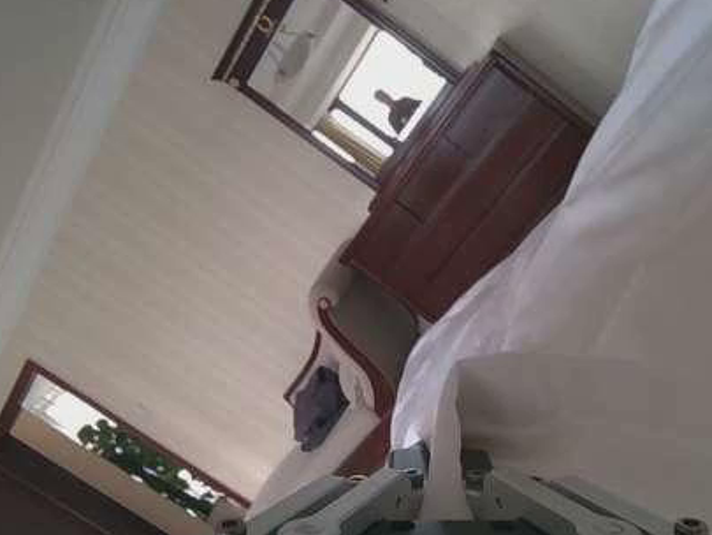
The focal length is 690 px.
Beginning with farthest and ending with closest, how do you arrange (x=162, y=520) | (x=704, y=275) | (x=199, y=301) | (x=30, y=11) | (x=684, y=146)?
(x=162, y=520)
(x=199, y=301)
(x=30, y=11)
(x=684, y=146)
(x=704, y=275)

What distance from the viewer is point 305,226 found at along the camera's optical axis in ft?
12.307

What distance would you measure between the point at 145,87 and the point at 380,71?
123.9cm

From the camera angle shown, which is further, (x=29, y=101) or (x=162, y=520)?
(x=162, y=520)

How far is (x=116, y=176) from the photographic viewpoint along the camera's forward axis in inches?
152.57

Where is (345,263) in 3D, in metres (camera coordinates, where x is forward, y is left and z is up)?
(3.245, 0.044, 0.017)

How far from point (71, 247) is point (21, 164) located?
59.0 centimetres

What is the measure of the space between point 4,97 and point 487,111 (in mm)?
2117

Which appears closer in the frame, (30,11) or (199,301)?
(30,11)

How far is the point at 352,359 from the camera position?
3118mm

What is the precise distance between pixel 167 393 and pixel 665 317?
4.282m

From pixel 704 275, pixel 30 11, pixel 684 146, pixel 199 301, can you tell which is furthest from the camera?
pixel 199 301

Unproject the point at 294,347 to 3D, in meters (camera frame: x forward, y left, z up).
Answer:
(4.064, 0.355, -0.474)

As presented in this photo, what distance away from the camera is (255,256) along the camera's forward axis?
3885 millimetres

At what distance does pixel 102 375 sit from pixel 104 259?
0.826 metres

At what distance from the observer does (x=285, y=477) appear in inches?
149.90

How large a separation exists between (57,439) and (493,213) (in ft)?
11.919

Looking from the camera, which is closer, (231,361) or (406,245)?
(406,245)

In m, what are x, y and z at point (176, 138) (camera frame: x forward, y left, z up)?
(3.714, 0.932, 0.672)

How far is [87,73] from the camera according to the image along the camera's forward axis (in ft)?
11.895

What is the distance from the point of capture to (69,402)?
4.738 metres

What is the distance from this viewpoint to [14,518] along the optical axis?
4.710 meters

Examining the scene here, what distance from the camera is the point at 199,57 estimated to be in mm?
3516
